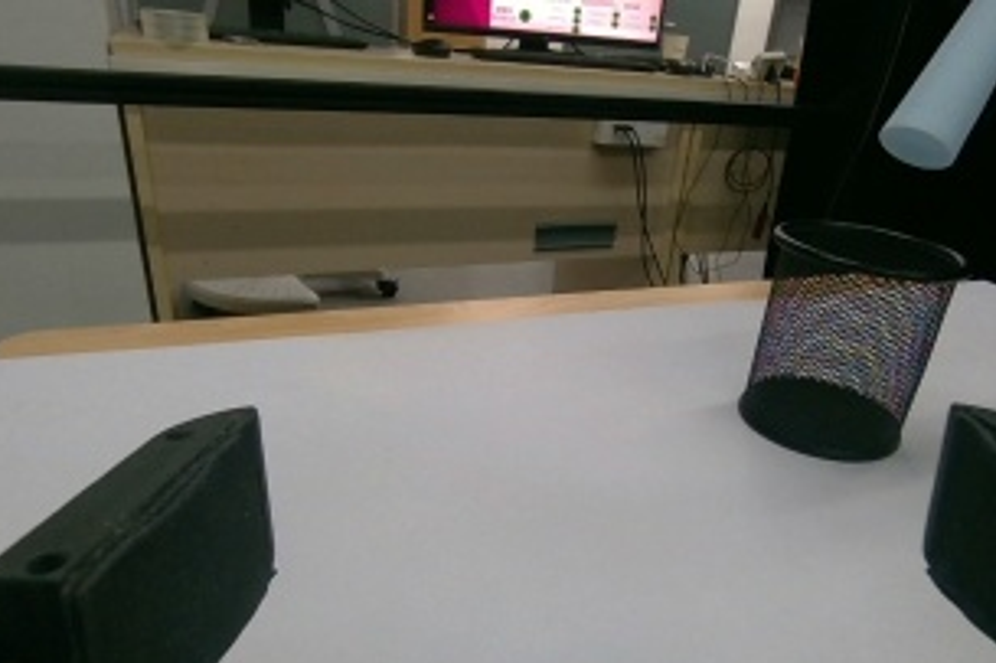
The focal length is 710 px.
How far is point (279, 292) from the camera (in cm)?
188.3
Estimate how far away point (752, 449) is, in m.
0.351
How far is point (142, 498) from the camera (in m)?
0.068
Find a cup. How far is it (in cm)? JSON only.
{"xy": [867, 279], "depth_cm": 31.1}
